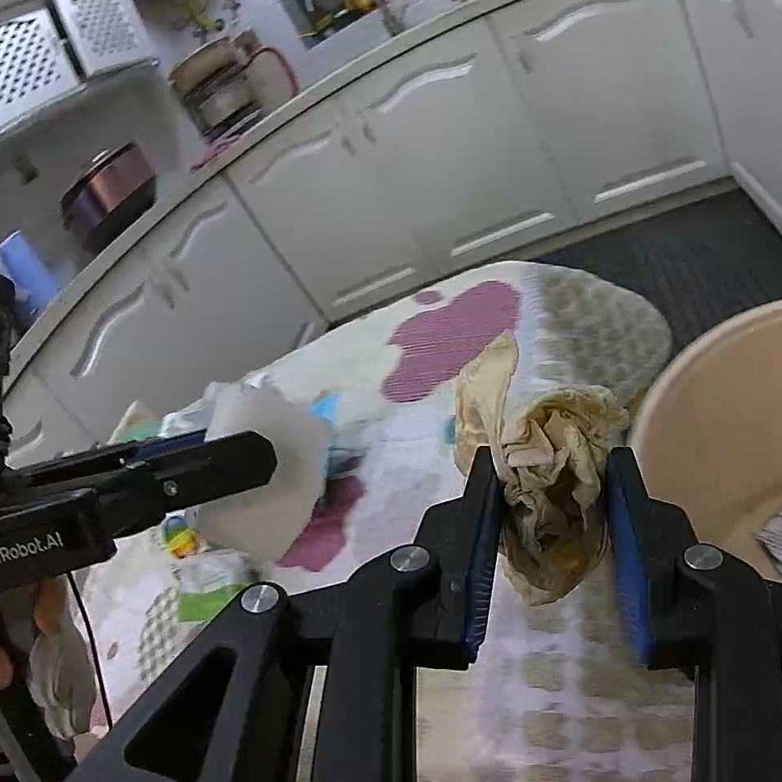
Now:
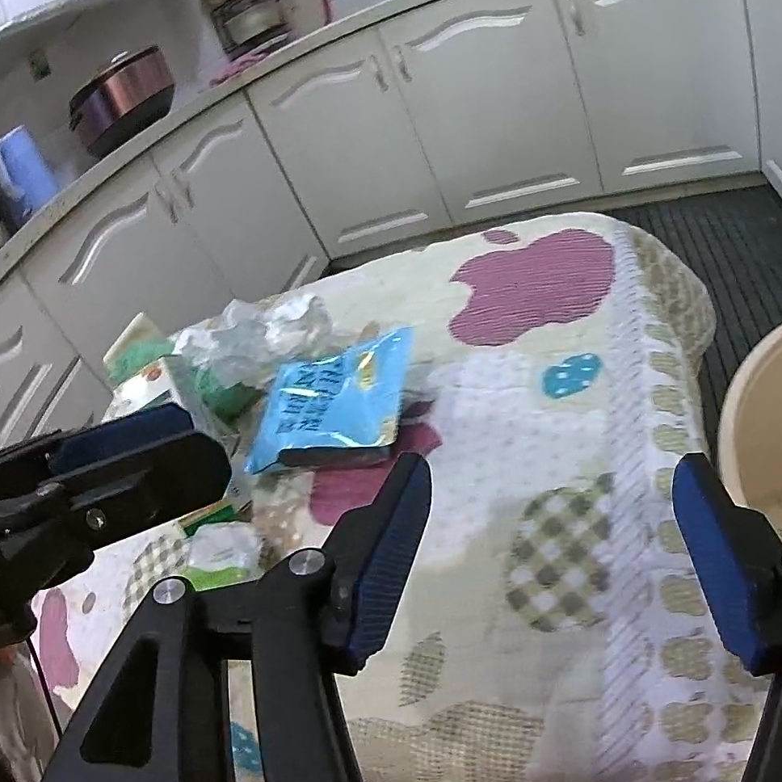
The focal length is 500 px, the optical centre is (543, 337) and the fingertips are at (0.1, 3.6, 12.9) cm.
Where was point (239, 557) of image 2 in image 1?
[230, 576]
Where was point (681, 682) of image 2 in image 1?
[537, 693]
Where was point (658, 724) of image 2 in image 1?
[520, 729]
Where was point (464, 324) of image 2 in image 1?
[395, 382]
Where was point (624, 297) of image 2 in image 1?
[524, 341]
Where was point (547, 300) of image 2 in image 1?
[463, 352]
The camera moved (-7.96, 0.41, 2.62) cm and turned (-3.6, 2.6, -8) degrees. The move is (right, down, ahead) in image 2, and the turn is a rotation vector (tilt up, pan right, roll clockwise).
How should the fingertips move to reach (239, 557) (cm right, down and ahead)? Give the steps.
Same point in image 1: (230, 576)
Lens distortion: too large to triangulate
Estimated depth: about 20.9 cm
Right of the camera: about -16.0 cm
Down from the camera: about 11.6 cm
From the fingertips = (right, down, depth) - fingertips = (-16.0, 11.6, 20.9) - (0.1, 3.6, 12.9) = (-16.1, 8.0, 8.0) cm
Is that point where the fingertips would close? no
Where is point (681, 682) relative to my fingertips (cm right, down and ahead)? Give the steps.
Same point in image 1: (537, 693)
Lens distortion: too large to triangulate
Estimated depth: about 14.7 cm
Right of the camera: about 5.1 cm
Down from the camera: about 12.7 cm
From the fingertips = (right, down, depth) - fingertips = (5.1, 12.7, 14.7) - (0.1, 3.6, 12.9) = (5.0, 9.1, 1.8) cm
Is that point where the fingertips would close? no
